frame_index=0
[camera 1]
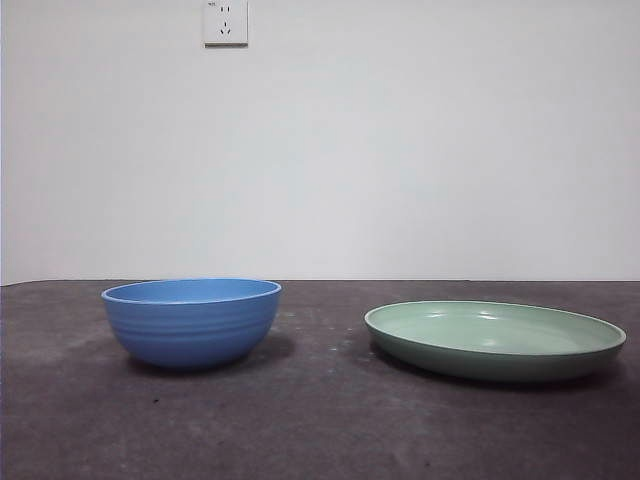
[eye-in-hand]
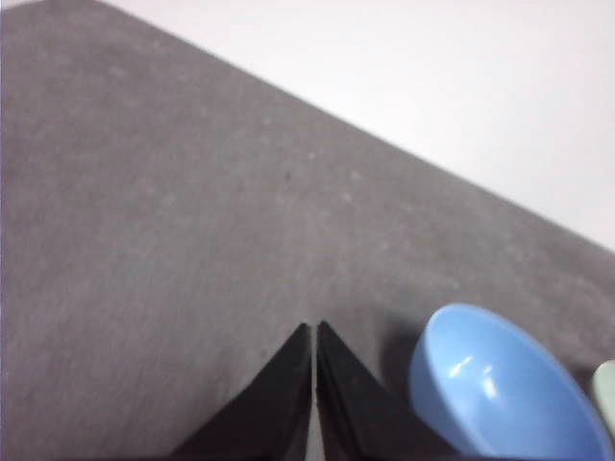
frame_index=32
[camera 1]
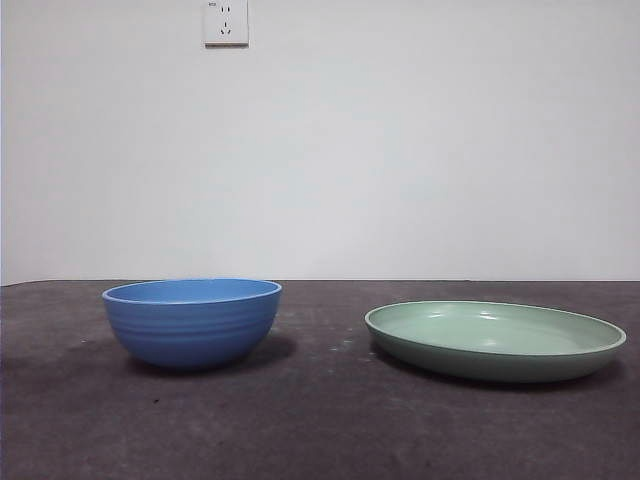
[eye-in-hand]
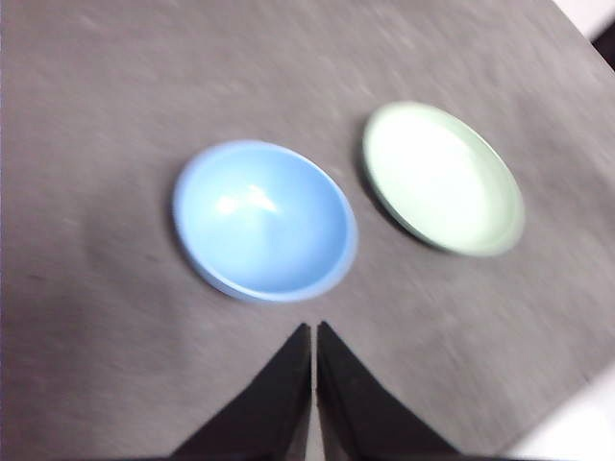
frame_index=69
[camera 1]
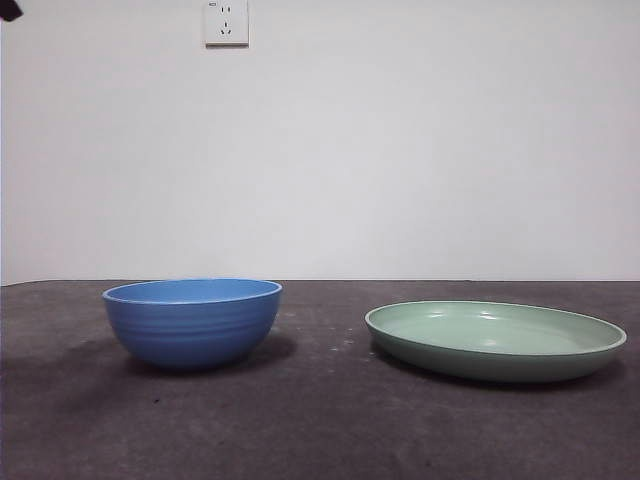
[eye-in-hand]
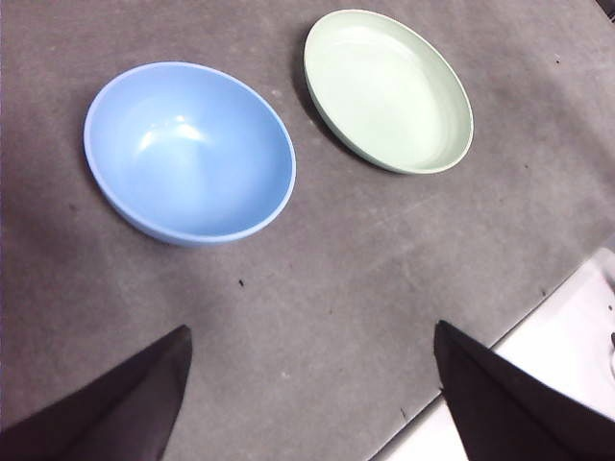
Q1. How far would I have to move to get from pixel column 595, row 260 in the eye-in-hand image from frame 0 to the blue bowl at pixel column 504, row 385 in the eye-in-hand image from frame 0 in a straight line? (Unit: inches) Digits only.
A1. 22.7

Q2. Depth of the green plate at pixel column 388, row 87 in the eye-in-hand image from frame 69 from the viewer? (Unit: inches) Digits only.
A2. 18.8

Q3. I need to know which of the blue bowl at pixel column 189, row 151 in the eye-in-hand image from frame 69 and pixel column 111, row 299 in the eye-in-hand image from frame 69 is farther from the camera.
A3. blue bowl at pixel column 189, row 151 in the eye-in-hand image from frame 69

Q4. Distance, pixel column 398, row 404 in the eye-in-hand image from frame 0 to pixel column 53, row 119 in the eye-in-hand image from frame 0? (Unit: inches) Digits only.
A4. 15.1

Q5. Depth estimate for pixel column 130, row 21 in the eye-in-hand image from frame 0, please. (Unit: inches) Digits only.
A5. 24.2

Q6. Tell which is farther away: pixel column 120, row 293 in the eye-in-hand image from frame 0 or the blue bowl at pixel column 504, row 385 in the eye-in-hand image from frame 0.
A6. blue bowl at pixel column 504, row 385 in the eye-in-hand image from frame 0

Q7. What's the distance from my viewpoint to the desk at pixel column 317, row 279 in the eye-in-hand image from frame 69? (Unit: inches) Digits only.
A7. 13.8

